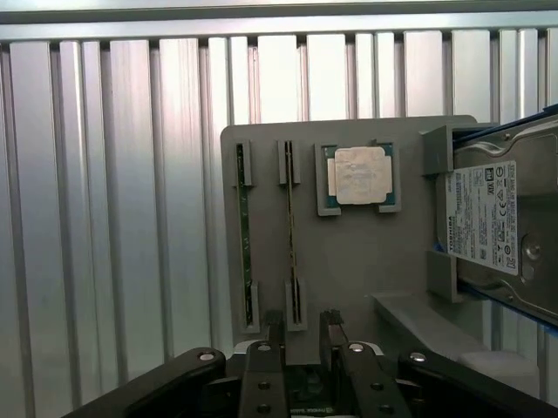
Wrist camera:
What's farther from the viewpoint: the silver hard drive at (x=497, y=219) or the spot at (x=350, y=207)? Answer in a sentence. Of the silver hard drive at (x=497, y=219) and the spot at (x=350, y=207), the one farther from the camera is the spot at (x=350, y=207).
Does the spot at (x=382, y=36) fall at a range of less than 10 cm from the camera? no
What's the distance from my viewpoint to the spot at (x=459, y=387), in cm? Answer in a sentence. Looking through the camera, the spot at (x=459, y=387) is about 8.5 cm away.
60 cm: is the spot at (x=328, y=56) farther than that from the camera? no
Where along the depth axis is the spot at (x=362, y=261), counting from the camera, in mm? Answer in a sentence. From the lens, the spot at (x=362, y=261) is about 275 mm away.
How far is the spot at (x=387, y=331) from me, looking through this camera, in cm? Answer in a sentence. The camera sees the spot at (x=387, y=331) at a depth of 27.7 cm.
